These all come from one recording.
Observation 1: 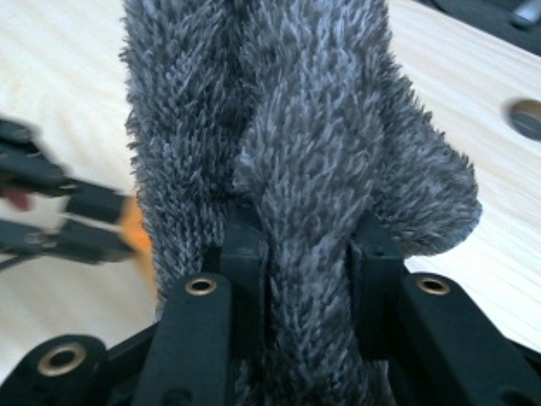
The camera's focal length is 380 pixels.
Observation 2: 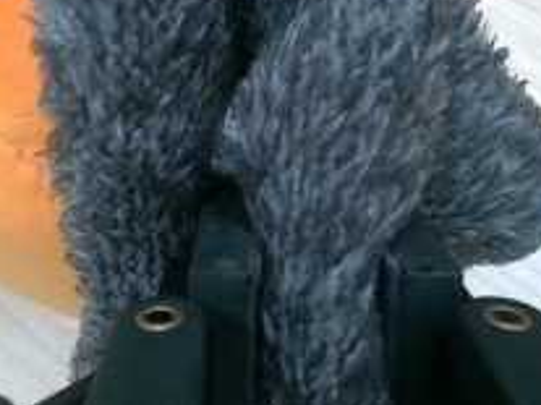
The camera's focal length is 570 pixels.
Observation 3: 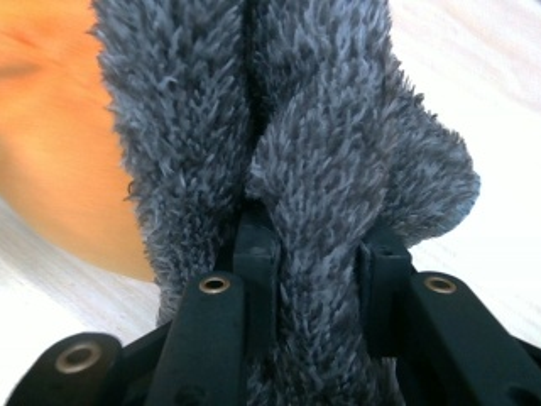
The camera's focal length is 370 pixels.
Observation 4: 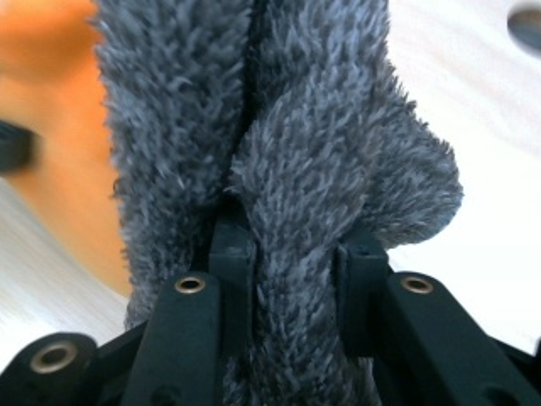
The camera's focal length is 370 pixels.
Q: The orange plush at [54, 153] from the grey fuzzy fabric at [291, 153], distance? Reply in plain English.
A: Between the orange plush at [54, 153] and the grey fuzzy fabric at [291, 153], the distance is 8.4cm.
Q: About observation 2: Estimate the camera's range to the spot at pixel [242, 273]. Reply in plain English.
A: The distance from the camera to the spot at pixel [242, 273] is 6.9cm.
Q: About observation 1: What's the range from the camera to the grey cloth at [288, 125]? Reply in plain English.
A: Seen from the camera, the grey cloth at [288, 125] lies at a depth of 7.5cm.
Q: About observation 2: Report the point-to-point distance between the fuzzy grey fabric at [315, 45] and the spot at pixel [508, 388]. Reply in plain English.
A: The actual distance between the fuzzy grey fabric at [315, 45] and the spot at pixel [508, 388] is close to 4.4cm.
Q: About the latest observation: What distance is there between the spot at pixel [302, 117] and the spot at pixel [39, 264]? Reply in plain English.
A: Straight-line distance, the spot at pixel [302, 117] to the spot at pixel [39, 264]: 17.8cm.
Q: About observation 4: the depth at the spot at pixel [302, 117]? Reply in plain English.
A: The camera is separated from the spot at pixel [302, 117] by 7.1cm.
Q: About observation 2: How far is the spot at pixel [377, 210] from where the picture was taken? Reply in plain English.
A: The spot at pixel [377, 210] has a depth from the camera of 7.4cm.
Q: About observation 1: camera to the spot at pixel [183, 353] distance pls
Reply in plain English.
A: The camera is separated from the spot at pixel [183, 353] by 5.3cm.
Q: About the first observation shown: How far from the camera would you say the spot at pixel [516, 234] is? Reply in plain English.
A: The scene depth at the spot at pixel [516, 234] is 27.0cm.
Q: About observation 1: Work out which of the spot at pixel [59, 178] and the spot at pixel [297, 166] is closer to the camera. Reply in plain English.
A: Checking the spot at pixel [59, 178] against the spot at pixel [297, 166], the one with less depth is the spot at pixel [297, 166].
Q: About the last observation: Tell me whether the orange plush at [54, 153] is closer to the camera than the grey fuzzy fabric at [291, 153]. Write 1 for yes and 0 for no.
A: 0
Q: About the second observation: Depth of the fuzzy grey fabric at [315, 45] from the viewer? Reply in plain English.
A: Measured from the camera, the fuzzy grey fabric at [315, 45] is 7.0cm away.
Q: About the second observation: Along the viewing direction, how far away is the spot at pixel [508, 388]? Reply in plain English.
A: The range from the camera to the spot at pixel [508, 388] is 5.7cm.
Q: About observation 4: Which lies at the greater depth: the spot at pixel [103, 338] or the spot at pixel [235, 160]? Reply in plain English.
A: From the camera's viewpoint, the farther of the spot at pixel [103, 338] and the spot at pixel [235, 160] is the spot at pixel [103, 338].
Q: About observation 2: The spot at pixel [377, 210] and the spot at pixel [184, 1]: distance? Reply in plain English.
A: Taking depth into account, the spot at pixel [377, 210] and the spot at pixel [184, 1] are 3.6cm apart.
